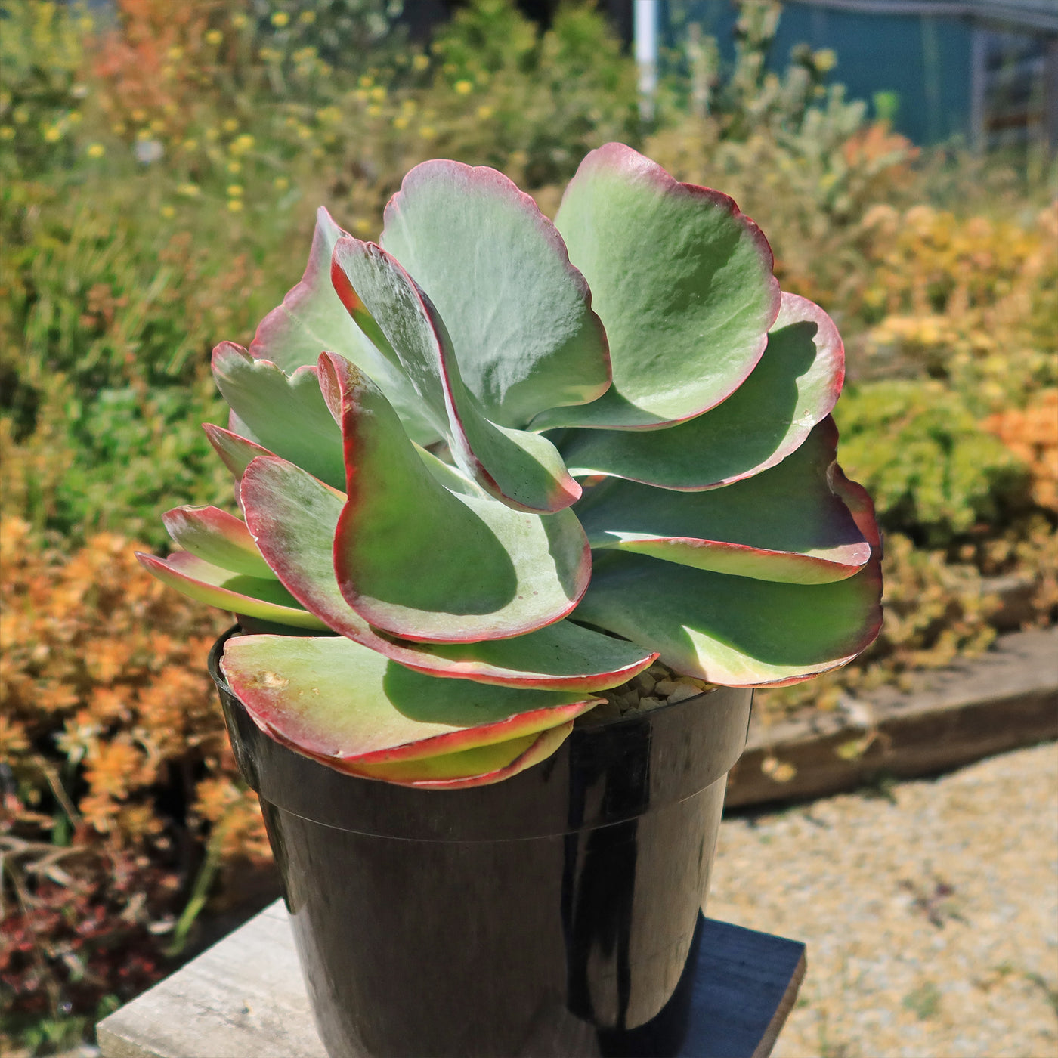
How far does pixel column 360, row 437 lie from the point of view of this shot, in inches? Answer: ~15.8 inches
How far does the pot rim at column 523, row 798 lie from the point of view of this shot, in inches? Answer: ~17.2 inches
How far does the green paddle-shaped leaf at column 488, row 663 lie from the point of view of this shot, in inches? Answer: ~16.6 inches
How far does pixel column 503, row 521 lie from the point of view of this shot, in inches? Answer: ~17.9 inches
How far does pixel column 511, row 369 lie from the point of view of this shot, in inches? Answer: ~18.0 inches
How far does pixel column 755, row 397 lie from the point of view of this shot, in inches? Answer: ~18.4 inches
